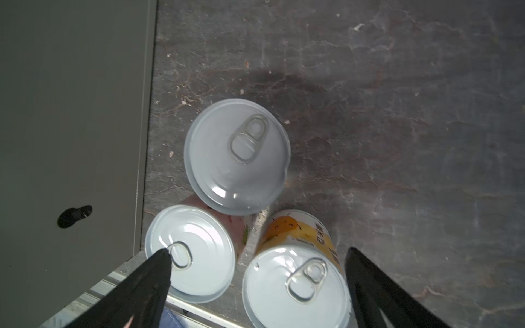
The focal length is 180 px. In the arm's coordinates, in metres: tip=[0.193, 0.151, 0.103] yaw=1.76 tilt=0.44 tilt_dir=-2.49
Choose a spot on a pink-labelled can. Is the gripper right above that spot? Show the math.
Pink-labelled can: at (190, 253)
Spot straight below the gripper: (275, 202)
Offset right in the image ~ -0.059 m
Offset up in the image ~ -0.022 m
Image right, in the arm's axes = (cos(yaw), sin(yaw)) = (cos(1.76), sin(1.76)) = (-0.188, 0.982)
Image up, in the arm's axes = (-sin(yaw), cos(yaw)) = (-0.982, -0.188)
Move = offset right * image right + offset up * image up = -0.059 * (-0.188, 0.982) + (-0.022) * (-0.982, -0.188) = (0.033, -0.054) m
Target = tip + move = (0.193, 0.151) + (0.033, -0.054) = (0.226, 0.097) m
Length of the move = sqrt(0.033**2 + (-0.054)**2) = 0.063 m
Lined up (within 0.02 m)? 0.063 >= 0.02, so no
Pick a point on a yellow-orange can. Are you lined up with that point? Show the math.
Yellow-orange can: at (295, 283)
Spot straight below the gripper: (275, 202)
Offset right in the image ~ 0.020 m
Offset up in the image ~ -0.034 m
Image right, in the arm's axes = (cos(yaw), sin(yaw)) = (cos(1.76), sin(1.76)) = (-0.188, 0.982)
Image up, in the arm's axes = (-sin(yaw), cos(yaw)) = (-0.982, -0.188)
Move = offset right * image right + offset up * image up = 0.020 * (-0.188, 0.982) + (-0.034) * (-0.982, -0.188) = (0.030, 0.026) m
Target = tip + move = (0.193, 0.151) + (0.030, 0.026) = (0.223, 0.177) m
Length of the move = sqrt(0.030**2 + 0.026**2) = 0.040 m
Lined up (within 0.02 m)? 0.040 >= 0.02, so no
